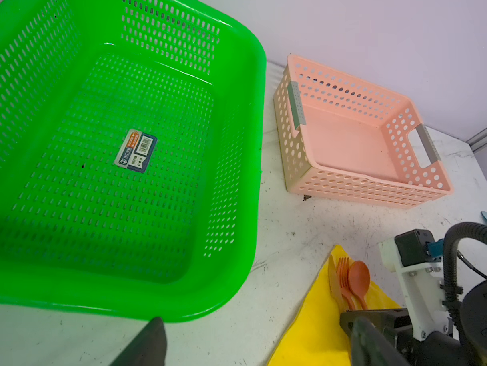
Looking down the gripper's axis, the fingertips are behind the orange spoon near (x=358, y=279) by 21.5 centimeters.
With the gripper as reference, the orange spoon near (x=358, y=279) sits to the right.
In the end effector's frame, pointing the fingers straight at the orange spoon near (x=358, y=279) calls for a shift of 13.7 centimeters right and 19.7 centimeters down.
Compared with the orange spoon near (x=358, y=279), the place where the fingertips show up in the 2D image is lower.
